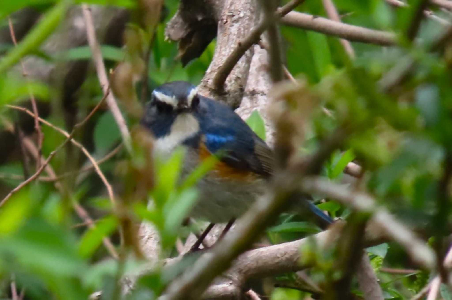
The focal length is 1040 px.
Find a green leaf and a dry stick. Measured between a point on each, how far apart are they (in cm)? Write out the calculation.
Green leaf: at (88, 54), depth ≈ 53.6 cm
Dry stick: at (32, 98), depth ≈ 57.0 cm
Offset across the image ≈ 4.1 cm
Depth offset = 57.0 - 53.6 = 3.4 cm
Total distance = sqrt(offset across the image^2 + depth offset^2) = sqrt(4.1^2 + 3.4^2) = 5.3 cm
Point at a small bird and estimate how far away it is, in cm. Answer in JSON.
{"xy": [204, 142], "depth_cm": 55.6}
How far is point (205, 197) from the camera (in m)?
0.541
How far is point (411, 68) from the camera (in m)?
0.292
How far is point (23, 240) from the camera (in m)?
0.283
